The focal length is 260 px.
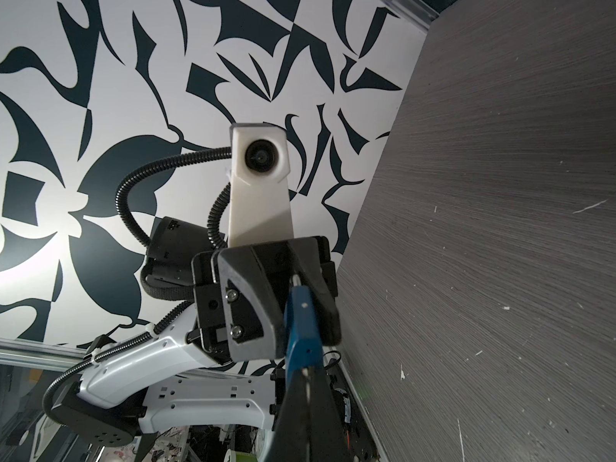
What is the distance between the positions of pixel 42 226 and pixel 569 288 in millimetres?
884

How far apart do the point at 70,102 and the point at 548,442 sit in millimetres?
858

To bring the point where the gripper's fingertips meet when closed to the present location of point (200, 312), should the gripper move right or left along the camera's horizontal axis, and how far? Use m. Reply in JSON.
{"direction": "left", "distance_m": 0.071}

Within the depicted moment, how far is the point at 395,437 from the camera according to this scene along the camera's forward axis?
0.367 m

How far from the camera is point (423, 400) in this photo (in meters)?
0.343

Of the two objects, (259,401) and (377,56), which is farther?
(377,56)

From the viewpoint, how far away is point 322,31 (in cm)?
60.8

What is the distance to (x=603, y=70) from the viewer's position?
0.264 metres

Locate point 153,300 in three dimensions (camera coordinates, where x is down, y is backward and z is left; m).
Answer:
(0.167, -0.658, 0.395)

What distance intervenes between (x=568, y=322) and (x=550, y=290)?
0.098 feet

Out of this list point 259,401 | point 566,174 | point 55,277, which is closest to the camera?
point 566,174

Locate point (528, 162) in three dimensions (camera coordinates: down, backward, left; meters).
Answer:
(-0.075, -0.305, -0.259)

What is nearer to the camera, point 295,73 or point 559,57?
point 559,57

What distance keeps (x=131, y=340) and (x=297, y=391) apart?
319 millimetres

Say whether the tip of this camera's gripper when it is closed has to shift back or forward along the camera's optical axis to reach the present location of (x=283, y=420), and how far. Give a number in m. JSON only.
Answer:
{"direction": "back", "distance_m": 0.026}

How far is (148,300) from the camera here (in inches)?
25.80

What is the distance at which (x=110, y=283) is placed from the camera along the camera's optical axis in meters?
0.626

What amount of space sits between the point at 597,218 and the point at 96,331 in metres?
0.925

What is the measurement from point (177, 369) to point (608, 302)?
42.8cm

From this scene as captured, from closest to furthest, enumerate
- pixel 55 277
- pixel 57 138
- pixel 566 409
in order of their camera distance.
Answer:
pixel 566 409
pixel 57 138
pixel 55 277

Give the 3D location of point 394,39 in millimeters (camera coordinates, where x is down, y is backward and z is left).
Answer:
(-446, -648, -213)

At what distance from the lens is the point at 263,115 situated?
0.621 metres

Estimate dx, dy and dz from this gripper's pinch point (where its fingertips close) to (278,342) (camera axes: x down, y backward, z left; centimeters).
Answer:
(-0.9, -1.2, 1.1)

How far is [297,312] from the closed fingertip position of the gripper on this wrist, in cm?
2.3

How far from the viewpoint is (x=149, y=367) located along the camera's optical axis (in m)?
0.306

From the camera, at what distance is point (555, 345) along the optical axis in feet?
0.771

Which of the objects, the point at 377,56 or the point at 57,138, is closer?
the point at 57,138
